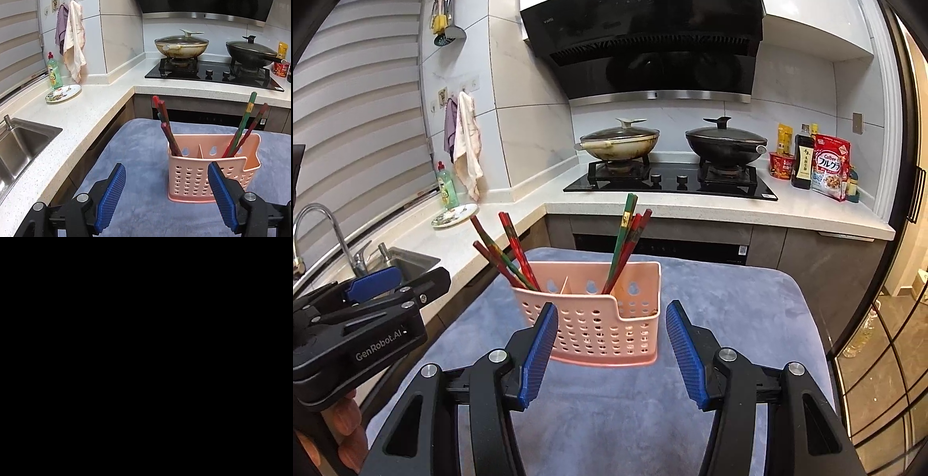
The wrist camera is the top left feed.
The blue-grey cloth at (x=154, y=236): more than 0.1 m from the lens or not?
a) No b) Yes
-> b) Yes
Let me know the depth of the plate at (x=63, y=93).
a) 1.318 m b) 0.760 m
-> b) 0.760 m
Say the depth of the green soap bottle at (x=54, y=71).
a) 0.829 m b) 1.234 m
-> a) 0.829 m
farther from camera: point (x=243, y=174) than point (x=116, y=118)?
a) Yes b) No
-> b) No
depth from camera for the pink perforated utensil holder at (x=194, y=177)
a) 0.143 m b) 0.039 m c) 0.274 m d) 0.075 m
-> c) 0.274 m
